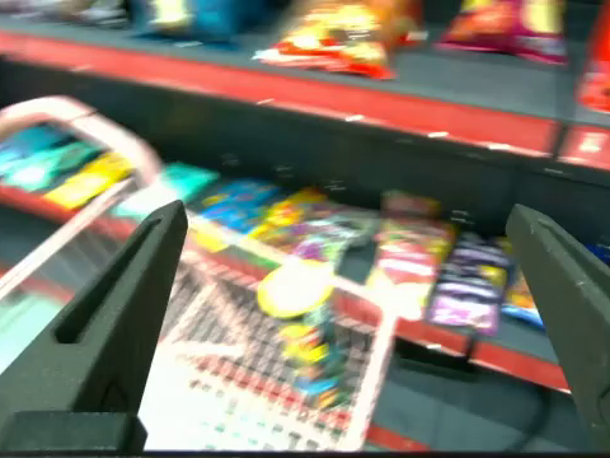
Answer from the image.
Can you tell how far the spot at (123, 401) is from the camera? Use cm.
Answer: 8.6 cm
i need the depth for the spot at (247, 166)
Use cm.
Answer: 113.3 cm
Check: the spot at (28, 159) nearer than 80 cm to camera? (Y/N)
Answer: N
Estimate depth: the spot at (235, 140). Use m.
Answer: 1.086 m
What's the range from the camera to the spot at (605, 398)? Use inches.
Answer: 3.2 in
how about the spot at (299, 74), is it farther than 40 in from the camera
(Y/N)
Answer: N
